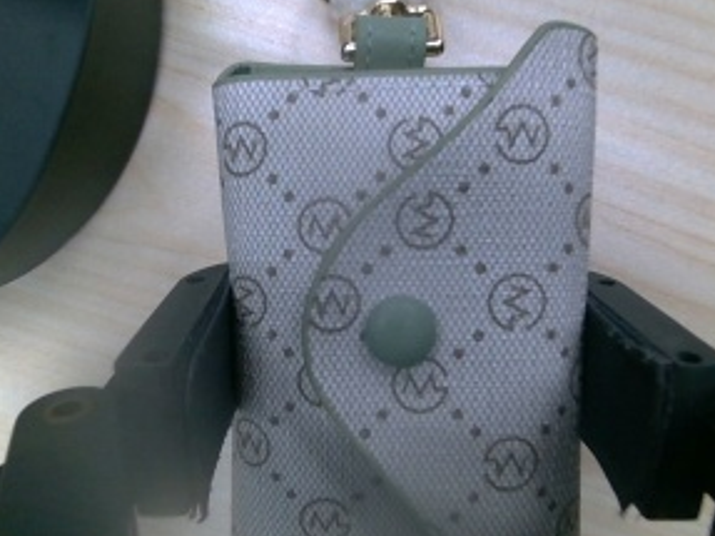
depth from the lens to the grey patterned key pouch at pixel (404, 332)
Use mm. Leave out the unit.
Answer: 78
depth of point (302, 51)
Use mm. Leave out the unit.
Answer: 124
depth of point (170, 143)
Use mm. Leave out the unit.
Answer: 128
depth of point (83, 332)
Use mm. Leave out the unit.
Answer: 136
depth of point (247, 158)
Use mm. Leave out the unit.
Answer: 79
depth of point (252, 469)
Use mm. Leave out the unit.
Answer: 86
